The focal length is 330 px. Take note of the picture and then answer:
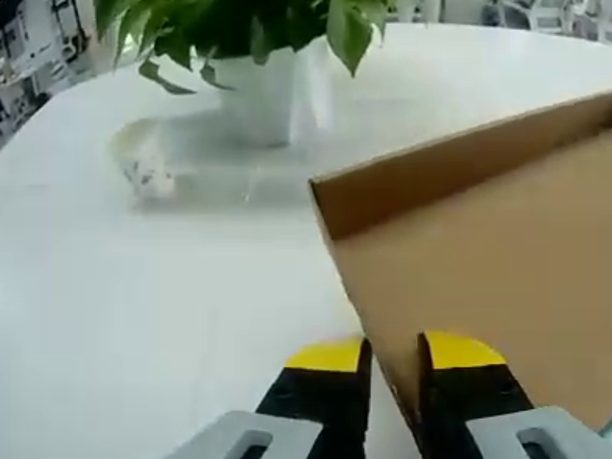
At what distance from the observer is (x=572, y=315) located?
11.6 cm

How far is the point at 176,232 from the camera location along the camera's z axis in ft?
1.090

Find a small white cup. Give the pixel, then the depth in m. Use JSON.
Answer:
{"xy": [145, 162], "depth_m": 0.331}

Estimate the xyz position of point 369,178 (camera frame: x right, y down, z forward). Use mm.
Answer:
(32, -26, 164)

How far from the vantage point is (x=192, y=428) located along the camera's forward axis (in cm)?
19.9

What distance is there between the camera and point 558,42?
57.3 centimetres

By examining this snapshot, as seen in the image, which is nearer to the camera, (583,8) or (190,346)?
(190,346)

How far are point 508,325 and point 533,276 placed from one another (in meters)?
0.032

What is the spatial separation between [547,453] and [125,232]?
40.4cm

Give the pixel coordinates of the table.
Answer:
(108, 315)

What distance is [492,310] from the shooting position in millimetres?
132

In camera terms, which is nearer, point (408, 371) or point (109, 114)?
point (408, 371)

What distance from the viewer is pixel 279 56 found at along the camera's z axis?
0.298 m

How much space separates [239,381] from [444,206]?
0.606ft

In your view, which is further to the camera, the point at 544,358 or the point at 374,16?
the point at 374,16

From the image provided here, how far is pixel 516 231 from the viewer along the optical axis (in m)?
0.154

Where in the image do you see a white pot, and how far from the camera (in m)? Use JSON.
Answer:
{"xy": [263, 89], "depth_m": 0.334}

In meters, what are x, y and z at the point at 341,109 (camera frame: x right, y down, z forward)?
(0.046, -0.166, 0.438)

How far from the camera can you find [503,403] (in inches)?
2.46

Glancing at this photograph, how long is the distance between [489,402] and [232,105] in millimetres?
377
